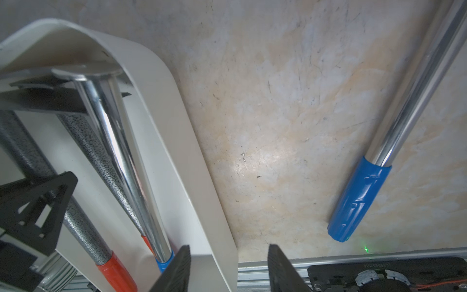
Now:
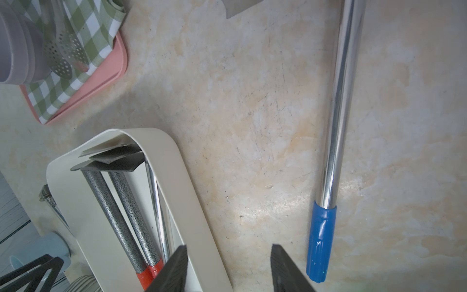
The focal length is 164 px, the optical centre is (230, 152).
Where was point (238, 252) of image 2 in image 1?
[248, 216]
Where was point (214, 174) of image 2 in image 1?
[228, 122]
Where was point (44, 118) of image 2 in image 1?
out of view
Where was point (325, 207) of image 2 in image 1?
[381, 165]
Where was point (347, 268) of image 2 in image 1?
[367, 225]
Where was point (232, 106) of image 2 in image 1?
[273, 8]
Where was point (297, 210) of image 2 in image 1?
[332, 168]
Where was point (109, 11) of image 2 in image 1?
out of view
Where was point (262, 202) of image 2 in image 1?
[289, 159]
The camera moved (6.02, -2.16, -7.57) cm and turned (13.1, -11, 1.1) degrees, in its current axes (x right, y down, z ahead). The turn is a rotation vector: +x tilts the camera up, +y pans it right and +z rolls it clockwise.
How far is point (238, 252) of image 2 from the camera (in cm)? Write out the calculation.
Same point in image 1: (248, 216)
Lens distortion: small, but non-square pixels can throw off triangulation
Depth ≈ 29.0 cm
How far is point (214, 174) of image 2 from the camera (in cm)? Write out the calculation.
Same point in image 1: (228, 122)
Lens distortion: small
Corrected for the turn = (228, 122) rotated by (-13.1, 11, -1.1) degrees = (260, 160)
Parallax in x = 260 - 214 = 46 px
Pixels from centre = 260 - 230 = 30 px
Depth = (focal length × move right - pixels from centre × move ahead) / parallax = (164 × 6.02 - 30 × (-7.57)) / 46 = (987.28 - (-227.1)) / 46 = 1214.38 / 46 = 26.4 cm
